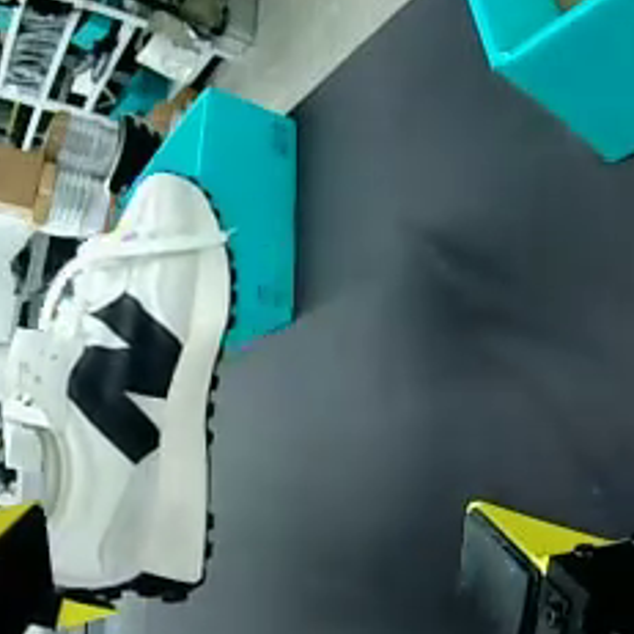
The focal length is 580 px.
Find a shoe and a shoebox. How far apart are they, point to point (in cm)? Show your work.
Shoe: pixel (113, 374), depth ≈ 31.6 cm
Shoebox: pixel (229, 146), depth ≈ 70.8 cm
Gap in the image plane ≈ 24.1 cm
Depth gap = 70.8 - 31.6 = 39.2 cm
Distance = sqrt(gap in the image plane^2 + depth gap^2) = sqrt(24.1^2 + 39.2^2) = 46.0 cm
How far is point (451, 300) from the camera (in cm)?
46.8
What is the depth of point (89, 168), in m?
2.973
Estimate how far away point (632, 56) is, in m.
0.248
